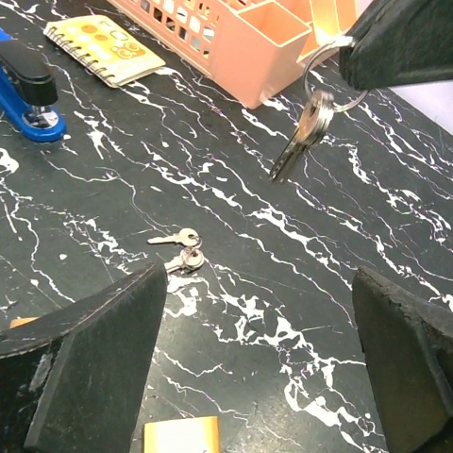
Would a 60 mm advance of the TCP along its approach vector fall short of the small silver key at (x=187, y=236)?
yes

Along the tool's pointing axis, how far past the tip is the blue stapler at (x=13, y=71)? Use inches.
7.8 in

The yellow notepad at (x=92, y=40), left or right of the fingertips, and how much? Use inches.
7.4 in to the left

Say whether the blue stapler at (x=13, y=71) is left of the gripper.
yes

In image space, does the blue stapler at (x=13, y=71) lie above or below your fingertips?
above

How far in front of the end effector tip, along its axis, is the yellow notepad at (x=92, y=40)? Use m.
0.342 m

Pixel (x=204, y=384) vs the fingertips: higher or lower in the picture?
lower

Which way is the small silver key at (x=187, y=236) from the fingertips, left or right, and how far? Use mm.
64 mm to the left

